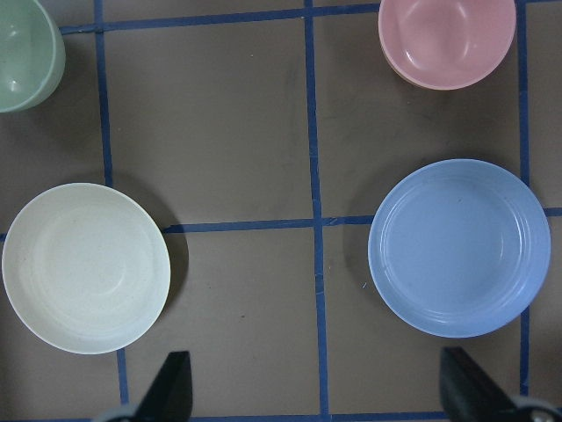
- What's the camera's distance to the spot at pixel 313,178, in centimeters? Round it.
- 48 cm.
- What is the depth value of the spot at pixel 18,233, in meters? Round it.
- 0.48 m.
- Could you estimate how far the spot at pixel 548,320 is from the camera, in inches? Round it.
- 19 in.
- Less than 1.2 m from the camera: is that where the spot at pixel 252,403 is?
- Yes.
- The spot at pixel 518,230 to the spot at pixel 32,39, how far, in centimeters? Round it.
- 61 cm.
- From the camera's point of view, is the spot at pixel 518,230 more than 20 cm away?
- Yes.
